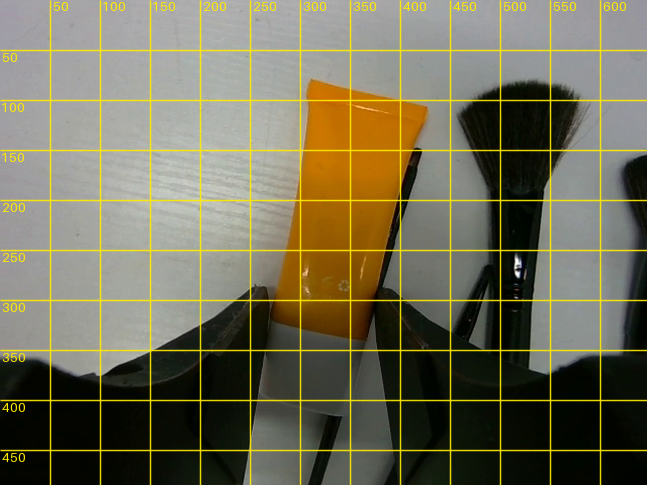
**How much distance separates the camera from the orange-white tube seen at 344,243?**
5.4 inches

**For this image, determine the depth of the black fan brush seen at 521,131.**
5.7 inches

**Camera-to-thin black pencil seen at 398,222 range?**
6.0 inches

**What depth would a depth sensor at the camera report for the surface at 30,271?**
5.8 inches

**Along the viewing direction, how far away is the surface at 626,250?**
6.2 inches

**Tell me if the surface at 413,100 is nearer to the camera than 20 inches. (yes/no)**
yes

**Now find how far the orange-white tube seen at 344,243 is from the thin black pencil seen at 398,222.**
1.1 inches

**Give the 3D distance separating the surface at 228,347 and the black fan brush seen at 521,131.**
5.0 inches

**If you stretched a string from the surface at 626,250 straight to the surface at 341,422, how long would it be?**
5.2 inches

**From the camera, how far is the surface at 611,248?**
6.2 inches

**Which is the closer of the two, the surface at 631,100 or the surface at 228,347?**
the surface at 228,347

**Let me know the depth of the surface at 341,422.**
6.1 inches

